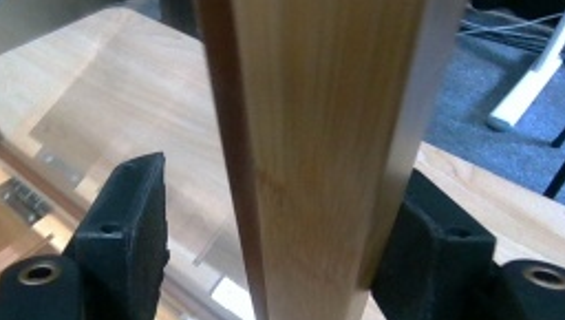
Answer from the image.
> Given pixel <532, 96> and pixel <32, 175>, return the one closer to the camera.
pixel <32, 175>
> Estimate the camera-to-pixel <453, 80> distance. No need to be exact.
65 in
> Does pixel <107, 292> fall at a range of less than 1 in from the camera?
no
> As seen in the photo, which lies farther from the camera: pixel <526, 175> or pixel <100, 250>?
pixel <526, 175>
